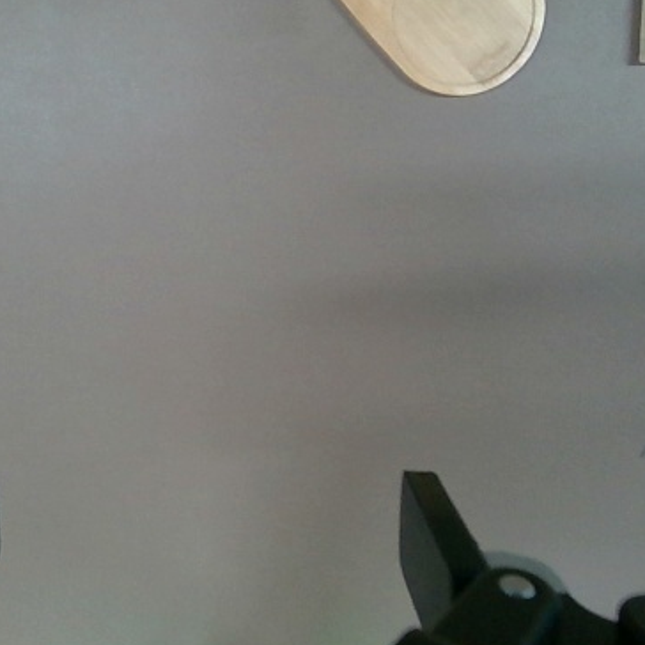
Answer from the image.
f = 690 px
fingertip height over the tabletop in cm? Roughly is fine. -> To bring its tips level with the tabletop, the hand must descend 47 centimetres.
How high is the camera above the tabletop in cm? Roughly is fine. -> The lens's height over the tabletop is 62 centimetres.
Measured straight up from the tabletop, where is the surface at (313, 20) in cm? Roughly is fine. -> Measured up from the tabletop, the surface at (313, 20) is at 0 centimetres.
